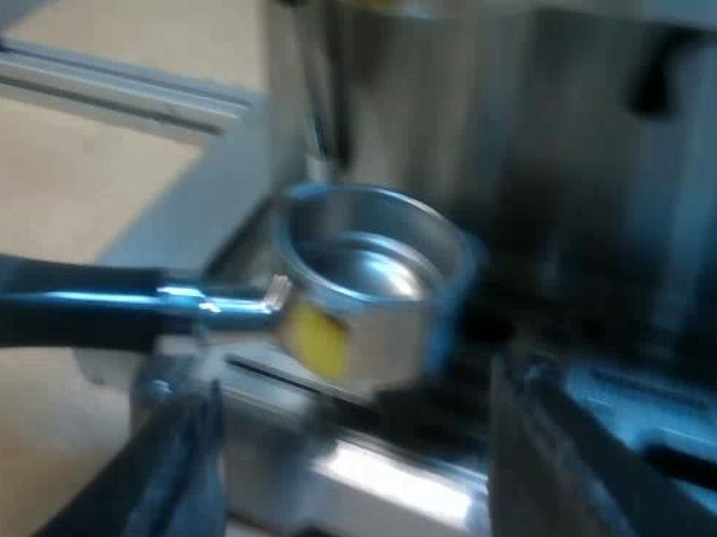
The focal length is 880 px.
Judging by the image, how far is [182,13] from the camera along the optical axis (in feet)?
2.293

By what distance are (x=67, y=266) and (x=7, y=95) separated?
1.294 feet

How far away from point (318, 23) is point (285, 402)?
151 mm

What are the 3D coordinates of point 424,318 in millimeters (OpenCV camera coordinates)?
(19, 14, 253)

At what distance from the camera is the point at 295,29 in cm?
36.7

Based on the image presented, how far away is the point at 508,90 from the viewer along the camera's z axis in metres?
0.340

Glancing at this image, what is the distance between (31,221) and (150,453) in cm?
44.9

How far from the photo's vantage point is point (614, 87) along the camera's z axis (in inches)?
12.65

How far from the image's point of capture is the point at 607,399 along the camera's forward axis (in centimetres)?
32.7

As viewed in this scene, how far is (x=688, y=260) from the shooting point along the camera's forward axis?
1.157 feet

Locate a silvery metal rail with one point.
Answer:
(51, 79)

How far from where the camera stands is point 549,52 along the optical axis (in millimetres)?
324

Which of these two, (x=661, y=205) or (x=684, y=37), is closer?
(x=684, y=37)

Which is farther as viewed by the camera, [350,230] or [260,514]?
[260,514]

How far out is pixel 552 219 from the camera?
36.9 centimetres

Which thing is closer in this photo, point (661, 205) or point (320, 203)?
point (320, 203)

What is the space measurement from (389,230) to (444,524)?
0.337 ft

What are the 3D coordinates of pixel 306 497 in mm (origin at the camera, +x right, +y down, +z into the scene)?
(-19, 85, 331)
